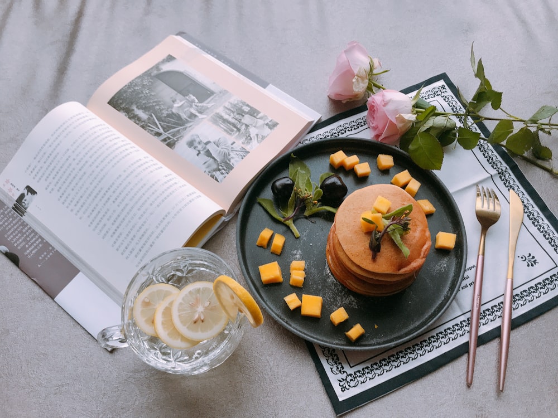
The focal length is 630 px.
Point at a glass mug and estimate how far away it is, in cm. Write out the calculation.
Location: (177, 277)
Edge pixels: (160, 369), (193, 248)
Size in the image = √((193 − 160)² + (369 − 248)²) = 125 px
Actual size ≈ 12.6 cm
Depth = focal length × actual size ÷ size in the image = 630 × 12.6 ÷ 125 = 63.5 cm
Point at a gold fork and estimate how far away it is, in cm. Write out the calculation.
Location: (485, 221)
Edge pixels: (468, 385), (489, 189)
Size in the image = √((489 − 468)² + (385 − 189)²) = 197 px
Actual size ≈ 21.4 cm
Depth = focal length × actual size ÷ size in the image = 630 × 21.4 ÷ 197 = 68.4 cm
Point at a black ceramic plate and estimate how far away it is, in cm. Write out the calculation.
Location: (312, 250)
Edge pixels: (240, 212), (454, 295)
Size in the image = √((454 − 240)² + (295 − 212)²) = 230 px
Actual size ≈ 24.4 cm
Depth = focal length × actual size ÷ size in the image = 630 × 24.4 ÷ 230 = 66.8 cm
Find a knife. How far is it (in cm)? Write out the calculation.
Location: (510, 283)
Edge pixels: (501, 390), (516, 193)
Size in the image = √((516 − 501)² + (390 − 193)²) = 198 px
Actual size ≈ 21.1 cm
Depth = focal length × actual size ÷ size in the image = 630 × 21.1 ÷ 198 = 67.1 cm
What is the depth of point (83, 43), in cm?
80.1
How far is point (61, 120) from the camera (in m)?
0.721
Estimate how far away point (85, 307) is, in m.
0.670
